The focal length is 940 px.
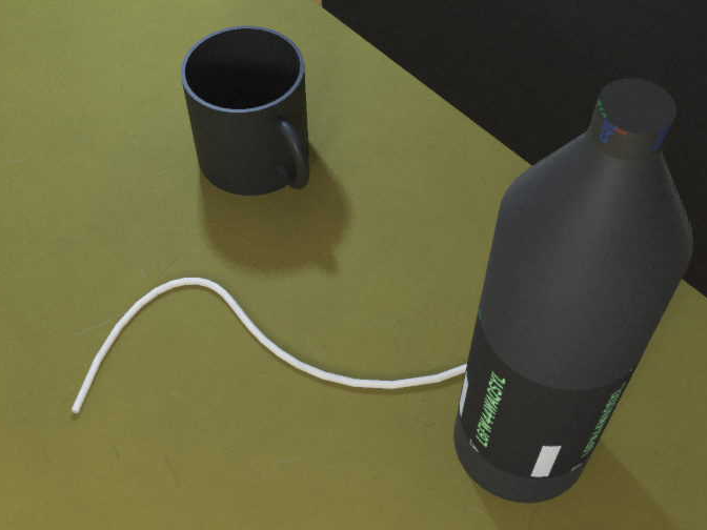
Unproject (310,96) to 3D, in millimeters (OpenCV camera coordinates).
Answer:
(-37, -145, 808)

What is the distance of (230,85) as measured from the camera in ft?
2.502

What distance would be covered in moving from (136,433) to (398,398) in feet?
0.584

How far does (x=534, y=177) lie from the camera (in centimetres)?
42.3

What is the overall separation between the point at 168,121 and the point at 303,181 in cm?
16.3

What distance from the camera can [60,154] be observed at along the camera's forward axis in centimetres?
77.0

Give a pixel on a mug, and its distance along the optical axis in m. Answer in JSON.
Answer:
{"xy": [250, 135], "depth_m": 0.688}

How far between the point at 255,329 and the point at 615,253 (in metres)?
0.328

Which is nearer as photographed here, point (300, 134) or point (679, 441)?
point (679, 441)

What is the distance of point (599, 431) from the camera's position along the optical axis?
0.540m

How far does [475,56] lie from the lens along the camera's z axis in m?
1.260

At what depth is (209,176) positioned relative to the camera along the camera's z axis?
0.745m

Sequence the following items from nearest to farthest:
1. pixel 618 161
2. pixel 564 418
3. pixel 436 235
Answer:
pixel 618 161, pixel 564 418, pixel 436 235

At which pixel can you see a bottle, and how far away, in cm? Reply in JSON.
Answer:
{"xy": [571, 297], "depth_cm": 41.2}

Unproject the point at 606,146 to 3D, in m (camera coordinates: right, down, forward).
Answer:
(0.100, -0.047, 0.376)

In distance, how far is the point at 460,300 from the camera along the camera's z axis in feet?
2.262

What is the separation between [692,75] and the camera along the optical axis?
0.997 m

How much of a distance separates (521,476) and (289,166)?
304mm

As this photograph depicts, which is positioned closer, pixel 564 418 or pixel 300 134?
pixel 564 418
